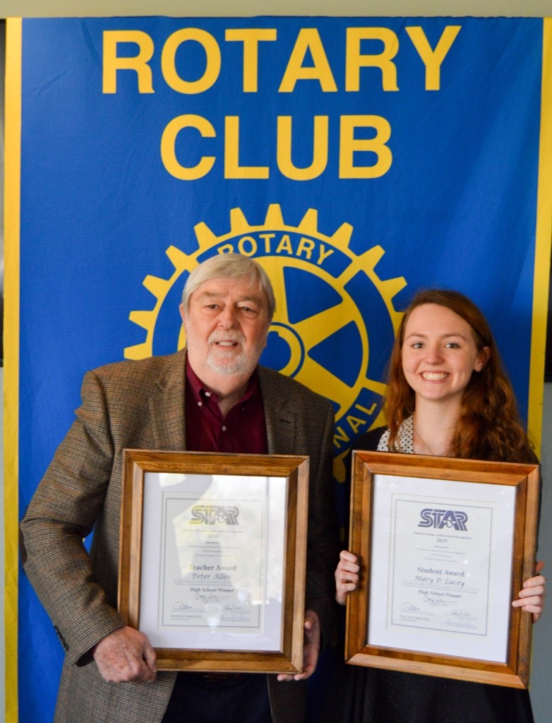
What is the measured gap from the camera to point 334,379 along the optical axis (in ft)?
8.14

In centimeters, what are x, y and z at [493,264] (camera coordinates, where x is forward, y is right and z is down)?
(240, 73, -33)

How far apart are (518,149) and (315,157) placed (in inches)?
26.8

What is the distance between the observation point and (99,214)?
8.09 feet

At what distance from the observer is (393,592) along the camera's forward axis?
5.72 feet

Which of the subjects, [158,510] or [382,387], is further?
[382,387]

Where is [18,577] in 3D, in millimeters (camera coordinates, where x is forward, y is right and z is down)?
(2537, -923, 774)

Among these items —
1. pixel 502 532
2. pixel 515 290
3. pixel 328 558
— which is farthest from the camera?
pixel 515 290

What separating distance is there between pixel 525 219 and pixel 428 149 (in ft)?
1.32

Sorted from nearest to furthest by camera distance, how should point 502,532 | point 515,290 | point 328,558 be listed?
point 502,532
point 328,558
point 515,290

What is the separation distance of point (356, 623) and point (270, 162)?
4.93ft

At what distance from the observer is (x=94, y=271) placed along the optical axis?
2.47 metres

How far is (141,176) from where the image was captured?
2.45 meters

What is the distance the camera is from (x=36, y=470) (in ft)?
8.21

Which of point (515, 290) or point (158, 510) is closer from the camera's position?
point (158, 510)

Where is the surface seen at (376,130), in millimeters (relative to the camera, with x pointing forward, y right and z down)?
(2395, 340, -778)

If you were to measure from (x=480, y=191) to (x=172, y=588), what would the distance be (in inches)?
63.3

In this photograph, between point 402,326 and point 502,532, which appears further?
point 402,326

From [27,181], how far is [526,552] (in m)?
1.98

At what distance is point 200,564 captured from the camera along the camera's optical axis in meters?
1.73

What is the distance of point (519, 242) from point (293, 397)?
3.22ft

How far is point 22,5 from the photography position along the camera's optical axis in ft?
8.46

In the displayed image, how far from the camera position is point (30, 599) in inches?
99.3
